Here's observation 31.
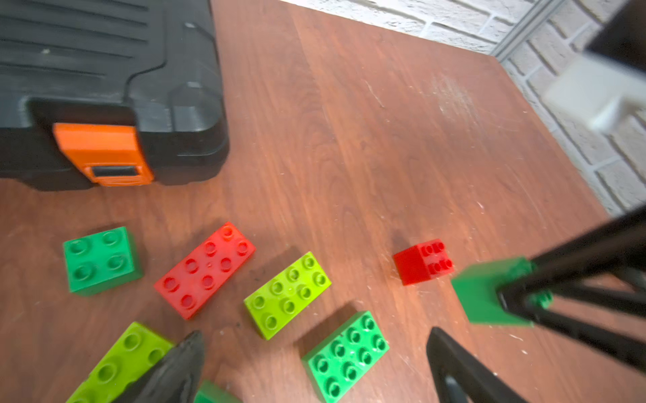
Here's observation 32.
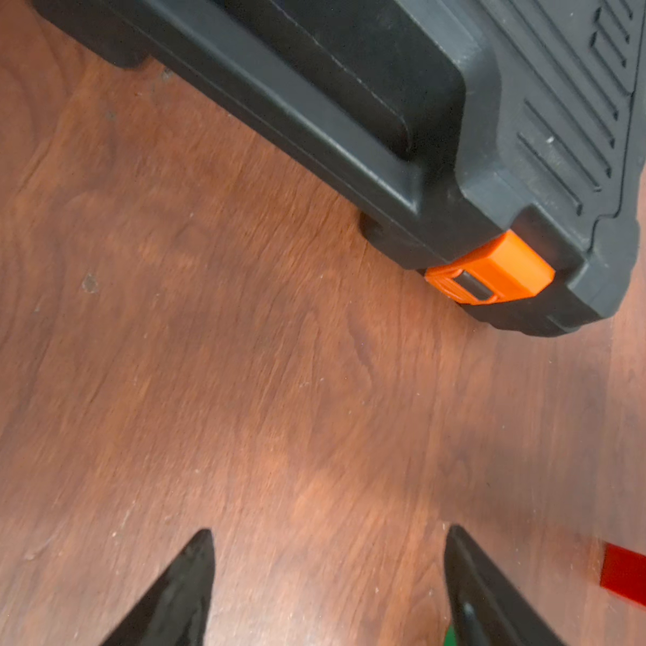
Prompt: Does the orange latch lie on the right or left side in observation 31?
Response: left

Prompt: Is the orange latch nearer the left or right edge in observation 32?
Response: right

